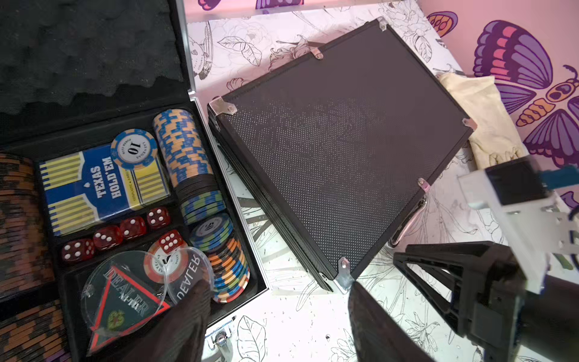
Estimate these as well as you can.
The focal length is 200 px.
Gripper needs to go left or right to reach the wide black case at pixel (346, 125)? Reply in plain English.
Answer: That's right.
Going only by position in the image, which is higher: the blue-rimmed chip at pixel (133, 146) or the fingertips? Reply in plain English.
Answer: The blue-rimmed chip at pixel (133, 146) is higher in the image.
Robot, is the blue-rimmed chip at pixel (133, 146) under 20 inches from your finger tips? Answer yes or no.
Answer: Yes.
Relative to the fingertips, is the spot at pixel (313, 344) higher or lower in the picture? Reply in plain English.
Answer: In the picture, the spot at pixel (313, 344) appears lower than the fingertips.
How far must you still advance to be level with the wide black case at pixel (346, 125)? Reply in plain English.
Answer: 6.4 inches from the fingertips.
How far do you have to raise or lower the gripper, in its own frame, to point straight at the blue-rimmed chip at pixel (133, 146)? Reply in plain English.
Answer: The up/down offset of the blue-rimmed chip at pixel (133, 146) from the tool axis, in gripper coordinates, is 1.0 inches up.
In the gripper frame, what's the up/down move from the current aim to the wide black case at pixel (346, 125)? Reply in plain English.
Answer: The wide black case at pixel (346, 125) is 1.4 inches up.
